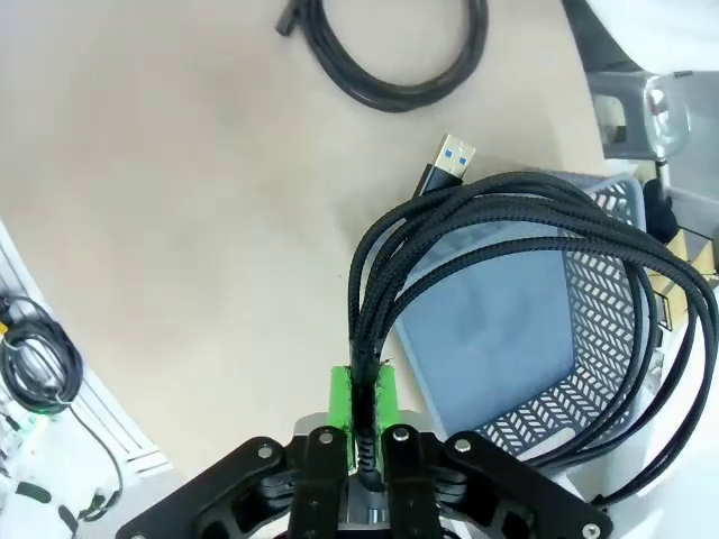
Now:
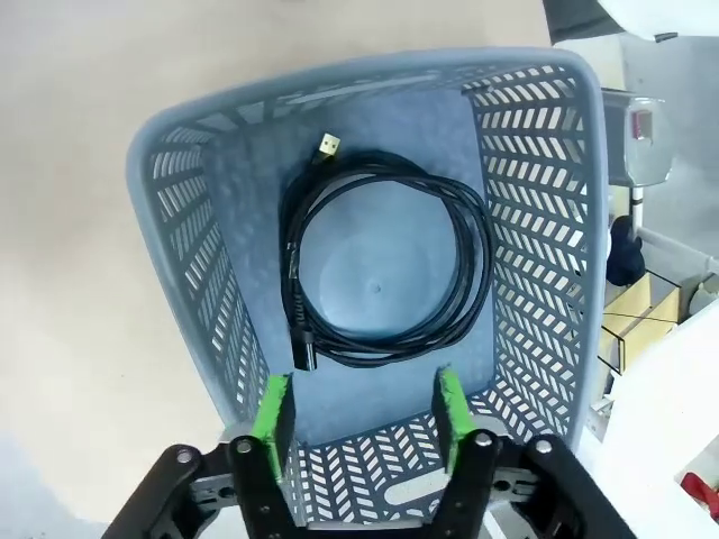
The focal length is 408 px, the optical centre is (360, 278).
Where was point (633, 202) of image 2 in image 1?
[658, 164]
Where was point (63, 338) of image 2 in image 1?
[256, 400]
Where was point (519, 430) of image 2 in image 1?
[597, 402]
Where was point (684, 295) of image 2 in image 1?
[717, 246]
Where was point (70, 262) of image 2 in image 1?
[261, 344]
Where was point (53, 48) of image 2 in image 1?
[213, 178]
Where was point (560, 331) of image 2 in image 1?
[620, 334]
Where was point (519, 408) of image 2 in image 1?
[595, 385]
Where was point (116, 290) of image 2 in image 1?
[303, 357]
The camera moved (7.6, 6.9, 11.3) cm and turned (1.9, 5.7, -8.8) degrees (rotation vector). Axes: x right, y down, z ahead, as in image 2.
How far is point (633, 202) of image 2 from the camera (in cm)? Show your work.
In image 1: (658, 164)
Lens distortion: too large to triangulate
Depth ~ 141.1 cm
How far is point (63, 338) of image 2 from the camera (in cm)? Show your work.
In image 1: (256, 400)
Lens distortion: too large to triangulate
Depth ~ 26.5 cm
